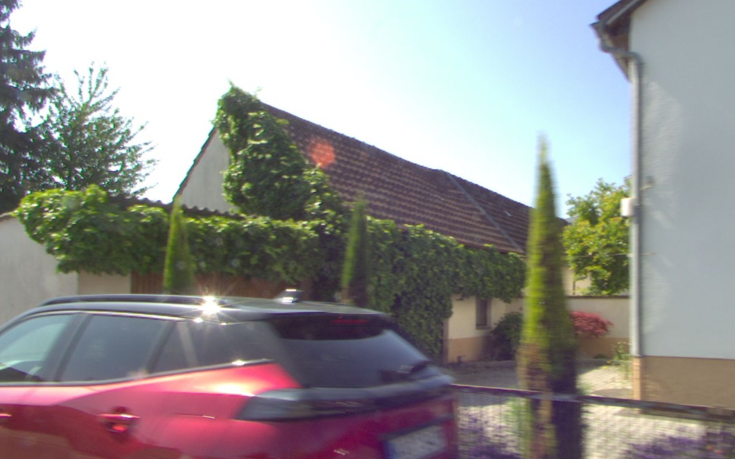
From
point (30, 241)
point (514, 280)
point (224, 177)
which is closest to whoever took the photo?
point (30, 241)

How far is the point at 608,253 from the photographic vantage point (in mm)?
15307

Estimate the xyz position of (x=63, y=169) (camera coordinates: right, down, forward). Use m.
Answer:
(-14.26, -2.65, 29.76)

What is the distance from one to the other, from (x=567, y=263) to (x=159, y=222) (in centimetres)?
534

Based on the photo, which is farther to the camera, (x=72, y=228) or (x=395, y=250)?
(x=395, y=250)

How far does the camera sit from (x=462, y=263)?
12.7 metres

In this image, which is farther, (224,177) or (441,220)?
(441,220)

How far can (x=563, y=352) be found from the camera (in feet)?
12.4

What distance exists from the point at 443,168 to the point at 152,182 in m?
20.5

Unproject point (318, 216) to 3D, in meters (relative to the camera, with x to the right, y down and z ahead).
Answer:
(-0.81, -0.20, 10.11)

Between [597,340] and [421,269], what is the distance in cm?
644

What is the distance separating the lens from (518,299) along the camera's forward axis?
16.6m

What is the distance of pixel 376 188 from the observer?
502 inches

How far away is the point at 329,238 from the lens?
9858 mm

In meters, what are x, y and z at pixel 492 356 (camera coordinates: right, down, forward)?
(3.27, 3.19, 14.78)

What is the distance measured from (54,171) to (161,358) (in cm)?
3374

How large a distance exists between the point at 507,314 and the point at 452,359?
80.4 inches

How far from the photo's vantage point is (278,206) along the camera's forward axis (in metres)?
10.9

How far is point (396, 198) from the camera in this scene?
13.2m

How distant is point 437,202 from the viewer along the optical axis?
1538 cm

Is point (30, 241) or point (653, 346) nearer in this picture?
point (653, 346)

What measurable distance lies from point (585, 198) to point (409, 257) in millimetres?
7930

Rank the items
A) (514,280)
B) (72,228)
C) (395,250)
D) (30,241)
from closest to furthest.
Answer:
1. (72,228)
2. (30,241)
3. (395,250)
4. (514,280)
